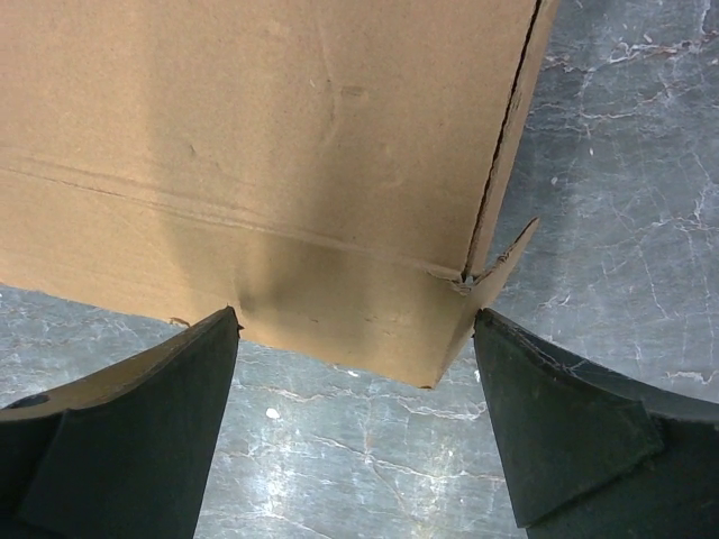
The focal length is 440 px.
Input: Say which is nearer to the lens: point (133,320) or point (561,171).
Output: Going with point (561,171).
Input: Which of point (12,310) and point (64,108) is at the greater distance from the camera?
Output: Point (12,310), I'd say.
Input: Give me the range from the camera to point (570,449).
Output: Its depth is about 3.3 inches.
